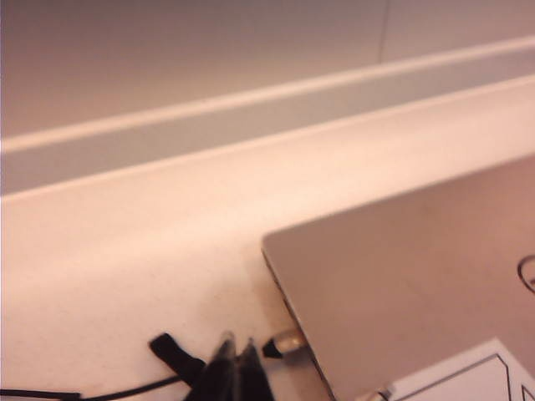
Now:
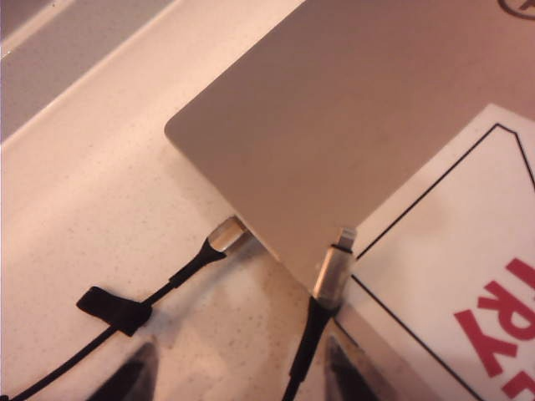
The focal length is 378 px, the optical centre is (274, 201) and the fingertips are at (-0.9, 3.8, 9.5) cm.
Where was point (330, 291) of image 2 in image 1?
out of view
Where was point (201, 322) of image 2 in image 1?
out of view
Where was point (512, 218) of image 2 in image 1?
out of view
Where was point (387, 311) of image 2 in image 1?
out of view
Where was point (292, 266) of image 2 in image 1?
[339, 394]
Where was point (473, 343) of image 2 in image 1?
out of view
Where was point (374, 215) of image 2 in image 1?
[406, 380]
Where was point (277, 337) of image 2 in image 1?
out of view
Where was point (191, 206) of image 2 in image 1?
[257, 302]
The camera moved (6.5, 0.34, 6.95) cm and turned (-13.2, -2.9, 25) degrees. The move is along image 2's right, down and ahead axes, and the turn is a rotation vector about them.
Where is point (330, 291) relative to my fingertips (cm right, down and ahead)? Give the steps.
In image 1: out of view, so can't triangulate
Estimated depth ≈ 12.2 cm
Right of the camera = (x - centre x) · depth / focal length = (330 - 274) · 12.2 / 378 = 1.8 cm
Down from the camera = (y - centre y) · depth / focal length = (291 - 201) · 12.2 / 378 = 2.9 cm
From the fingertips = (right, down, depth) - fingertips = (1.8, 2.9, 12.2) - (-0.9, 3.8, 9.5) = (2.7, -0.9, 2.7) cm
Between the fingers? no
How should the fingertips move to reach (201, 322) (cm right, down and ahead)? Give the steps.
In image 1: out of view, so can't triangulate
Estimated depth ≈ 16.7 cm
Right of the camera = (x - centre x) · depth / focal length = (201 - 274) · 16.7 / 378 = -3.2 cm
Down from the camera = (y - centre y) · depth / focal length = (322 - 201) · 16.7 / 378 = 5.3 cm
From the fingertips = (right, down, depth) - fingertips = (-3.2, 5.3, 16.7) - (-0.9, 3.8, 9.5) = (-2.3, 1.5, 7.2) cm
Between the fingers? no
